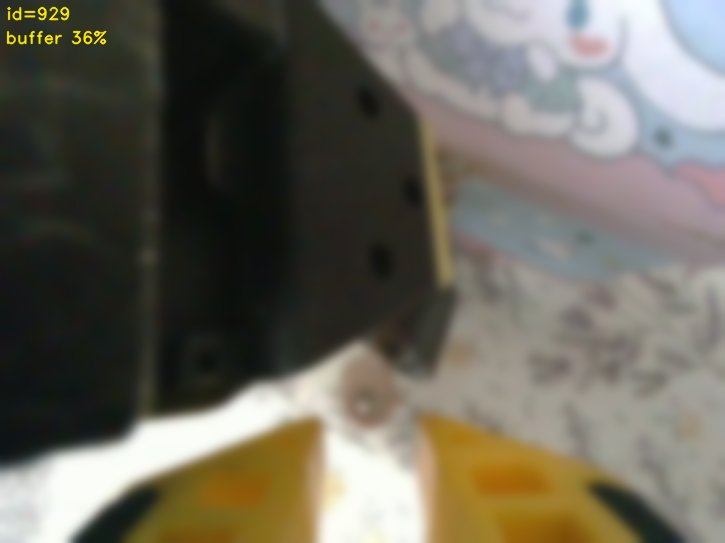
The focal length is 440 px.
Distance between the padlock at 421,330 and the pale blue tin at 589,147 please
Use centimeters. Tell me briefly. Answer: Somewhere around 5.9 cm.
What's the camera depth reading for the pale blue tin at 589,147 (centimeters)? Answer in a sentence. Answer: It's roughly 10.5 cm from the lens.
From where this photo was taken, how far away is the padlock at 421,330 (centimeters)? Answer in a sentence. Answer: The padlock at 421,330 sits about 10.7 cm away.
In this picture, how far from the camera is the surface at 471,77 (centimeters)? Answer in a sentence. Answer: The depth is 10.4 cm.
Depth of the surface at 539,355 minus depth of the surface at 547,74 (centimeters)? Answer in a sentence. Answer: Depth difference is 6.6 cm.
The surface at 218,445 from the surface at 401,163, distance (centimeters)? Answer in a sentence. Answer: I'd say 12.5 cm.
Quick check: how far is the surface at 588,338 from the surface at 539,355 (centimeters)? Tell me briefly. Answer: Close to 2.2 cm.
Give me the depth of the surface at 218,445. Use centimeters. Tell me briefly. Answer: Estimated at 15.5 cm.
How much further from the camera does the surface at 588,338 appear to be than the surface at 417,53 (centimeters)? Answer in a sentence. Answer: That's about 7.0 cm.
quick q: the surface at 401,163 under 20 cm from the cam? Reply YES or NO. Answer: YES
